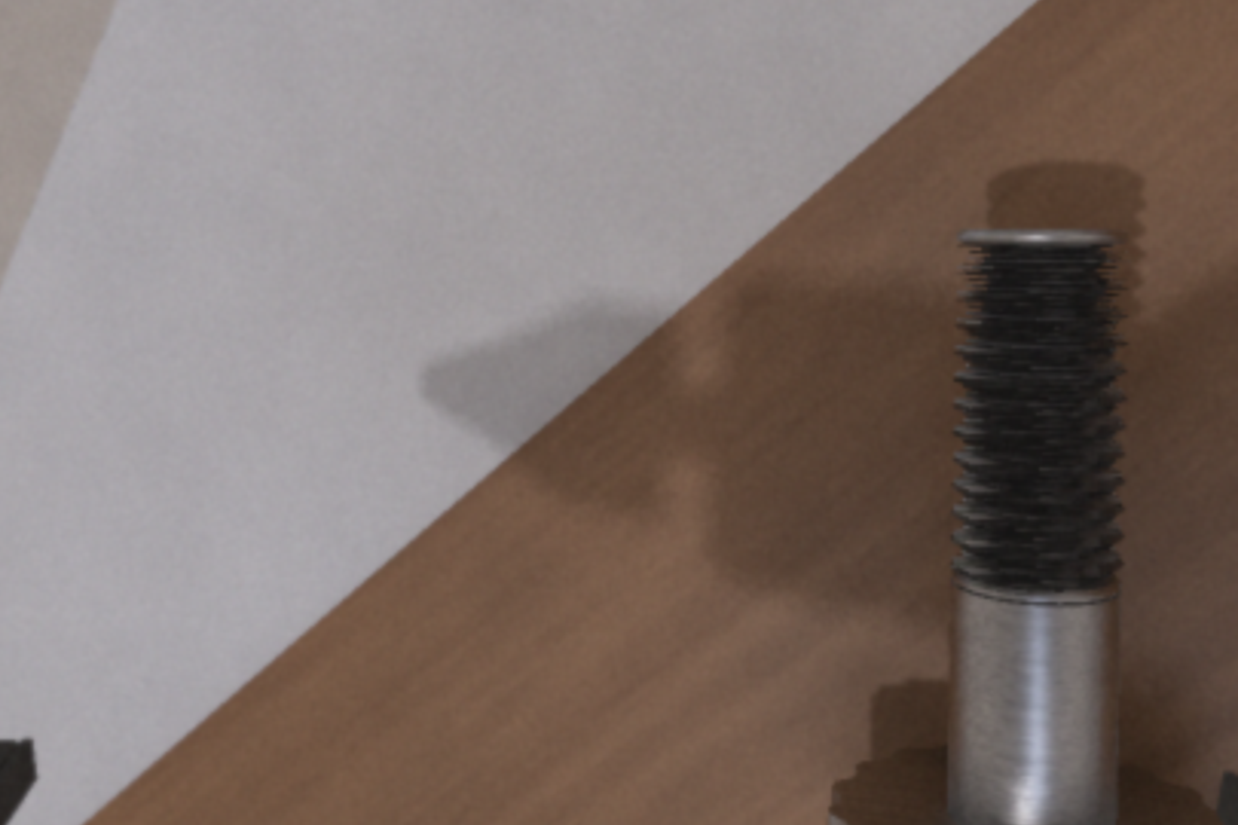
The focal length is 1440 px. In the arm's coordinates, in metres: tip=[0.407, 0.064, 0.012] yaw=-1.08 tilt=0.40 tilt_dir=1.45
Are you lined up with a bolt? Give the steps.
Bolt: pixel (1028, 799)
Going straight down, the gripper lands at: (810, 568)
Gap right in the image ≈ 0.033 m
Gap up in the image ≈ -0.015 m
Image right, in the arm's axes = (cos(yaw), sin(yaw)) = (cos(-1.08), sin(-1.08)) = (0.471, -0.882)
Image up, in the arm's axes = (-sin(yaw), cos(yaw)) = (0.882, 0.471)
Move = gap right · image right + gap up · image up = 0.033 · (0.471, -0.882) + (-0.015) · (0.882, 0.471) = (0.002, -0.036) m
Target = tip + move = (0.407, 0.064) + (0.002, -0.036) = (0.409, 0.028) m
Distance to move = √(0.002² + (-0.036)²) = 0.036 m
Lined up (within 0.02 m)? 0.036 ≥ 0.02, so no
